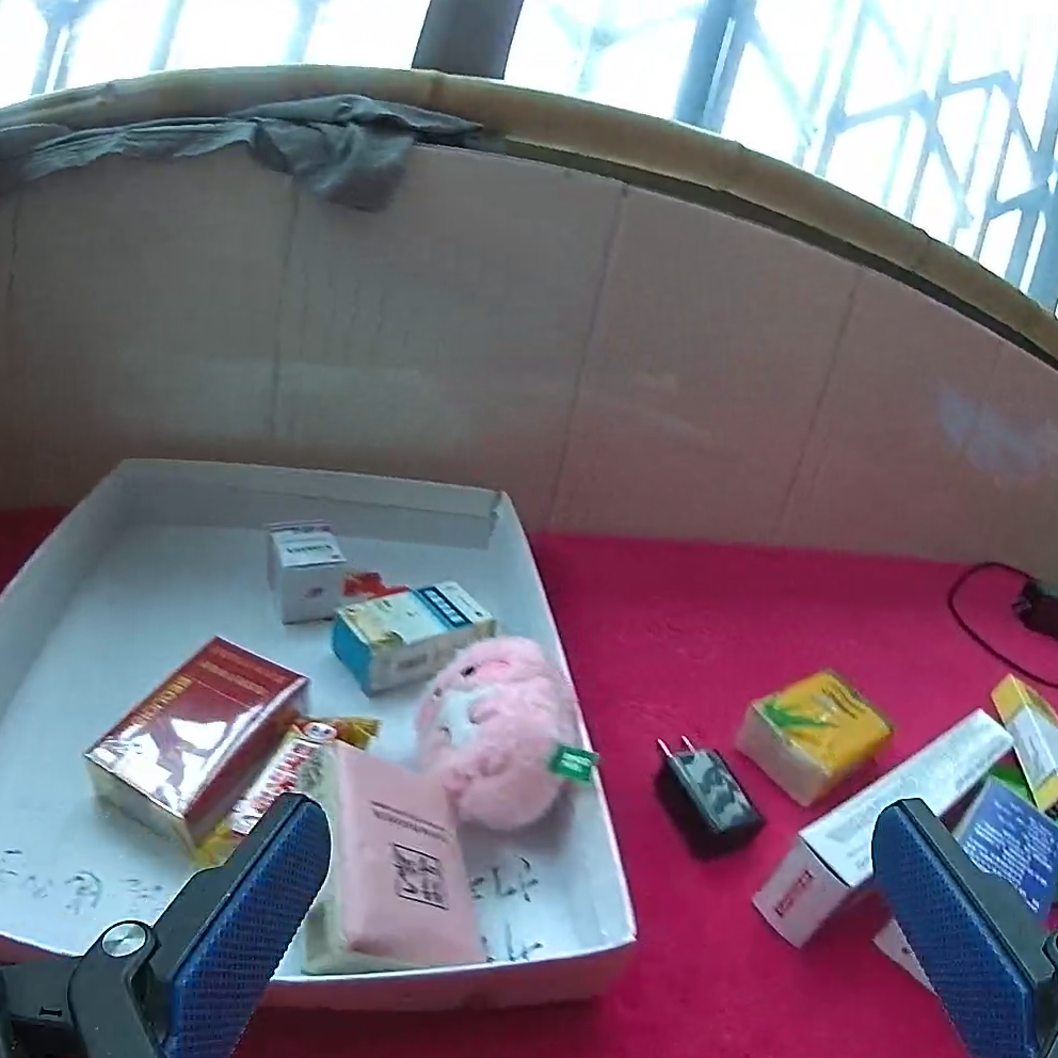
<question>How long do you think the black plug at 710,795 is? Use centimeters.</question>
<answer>close to 5.3 centimeters</answer>
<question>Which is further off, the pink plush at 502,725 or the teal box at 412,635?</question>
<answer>The teal box is the more distant one.</answer>
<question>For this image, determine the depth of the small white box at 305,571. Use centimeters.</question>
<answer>Roughly 29.2 centimeters.</answer>
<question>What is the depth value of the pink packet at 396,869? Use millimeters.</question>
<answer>168 millimeters or so.</answer>
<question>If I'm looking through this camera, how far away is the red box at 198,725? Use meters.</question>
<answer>0.206 meters or so.</answer>
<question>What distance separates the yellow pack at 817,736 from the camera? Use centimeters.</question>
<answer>Roughly 29.0 centimeters from the viewpoint.</answer>
